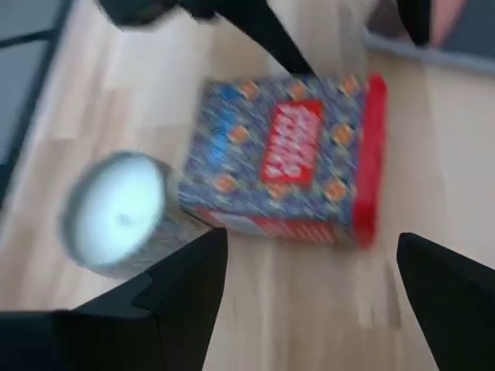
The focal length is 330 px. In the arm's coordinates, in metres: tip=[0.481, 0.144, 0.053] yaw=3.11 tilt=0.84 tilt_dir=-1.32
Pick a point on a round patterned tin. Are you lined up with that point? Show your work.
Round patterned tin: pixel (118, 210)
Where the gripper would land, going straight down: (340, 272)
Gap right in the picture ≈ -0.101 m
Gap up in the picture ≈ 0.029 m
Picture right, in the arm's axes = (cos(yaw), sin(yaw)) = (cos(3.11), sin(3.11)) = (-1.000, 0.032)
Picture up, in the arm's axes = (-sin(yaw), cos(yaw)) = (-0.032, -1.000)
Move = gap right × picture right + gap up × picture up = -0.101 × (-1.000, 0.032) + 0.029 × (-0.032, -1.000) = (0.100, -0.032) m
Goal = tip + move = (0.481, 0.144) + (0.100, -0.032) = (0.581, 0.112) m
Length of the move = √(0.100² + (-0.032)²) = 0.105 m
Lined up (within 0.02 m)? 0.105 ≥ 0.02, so no
